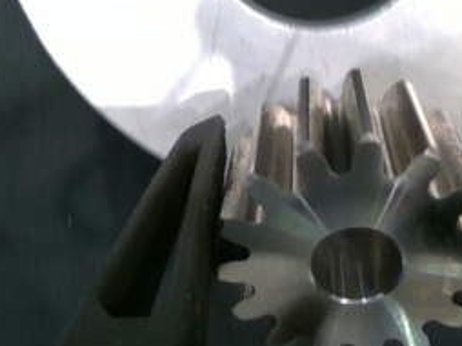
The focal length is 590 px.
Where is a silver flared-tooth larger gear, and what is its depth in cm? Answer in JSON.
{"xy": [357, 217], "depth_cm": 9.6}
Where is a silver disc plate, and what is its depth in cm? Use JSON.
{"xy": [175, 55], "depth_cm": 13.9}
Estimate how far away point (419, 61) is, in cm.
13.7
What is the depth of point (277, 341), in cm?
10.8
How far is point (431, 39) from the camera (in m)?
0.135
